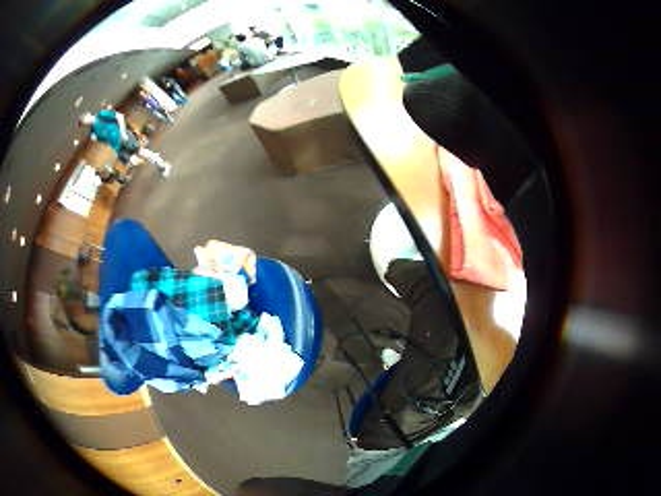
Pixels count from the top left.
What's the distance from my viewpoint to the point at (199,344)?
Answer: Around 27.0 cm.
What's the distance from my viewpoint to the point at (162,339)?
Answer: Around 24.7 cm.
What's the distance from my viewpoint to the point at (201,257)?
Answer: Around 42.7 cm.
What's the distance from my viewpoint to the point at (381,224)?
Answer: Around 71.6 cm.
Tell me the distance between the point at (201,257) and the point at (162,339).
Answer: Around 24.4 cm.
